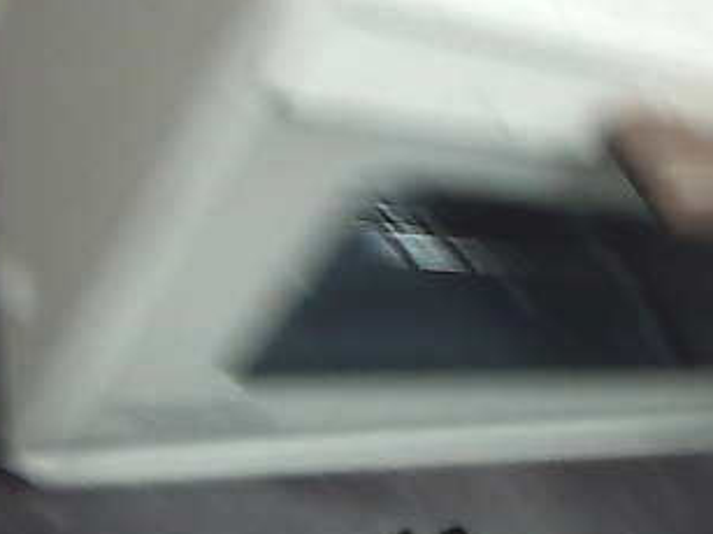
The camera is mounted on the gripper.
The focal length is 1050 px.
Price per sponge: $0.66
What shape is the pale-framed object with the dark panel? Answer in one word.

Rectangular

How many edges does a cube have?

A cube has 12 edges.

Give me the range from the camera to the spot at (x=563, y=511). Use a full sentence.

The depth of the spot at (x=563, y=511) is 15.9 inches.

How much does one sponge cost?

One sponge costs $0.66.

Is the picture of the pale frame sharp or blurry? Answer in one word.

Blurry

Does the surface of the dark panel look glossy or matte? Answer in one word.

Glossy

